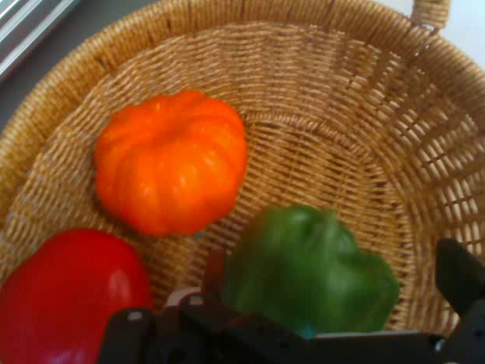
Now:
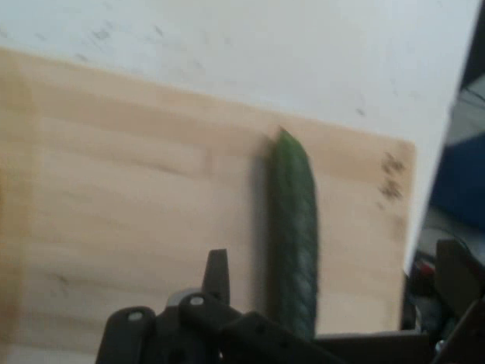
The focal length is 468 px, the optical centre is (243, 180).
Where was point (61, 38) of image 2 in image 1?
out of view
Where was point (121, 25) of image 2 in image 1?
out of view
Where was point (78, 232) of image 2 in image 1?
out of view
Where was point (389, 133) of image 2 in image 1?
out of view
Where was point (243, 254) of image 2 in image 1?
out of view
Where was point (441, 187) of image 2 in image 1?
out of view
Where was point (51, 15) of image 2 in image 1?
out of view
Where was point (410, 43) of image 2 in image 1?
out of view
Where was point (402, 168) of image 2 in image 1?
out of view
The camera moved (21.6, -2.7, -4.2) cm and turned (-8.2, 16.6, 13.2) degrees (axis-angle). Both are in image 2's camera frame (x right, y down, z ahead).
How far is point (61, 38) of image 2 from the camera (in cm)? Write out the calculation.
In image 1: out of view, so can't triangulate
Depth by eye ~ 37.7 cm
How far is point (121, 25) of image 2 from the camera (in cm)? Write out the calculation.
In image 1: out of view, so can't triangulate
Depth by eye ~ 39.1 cm
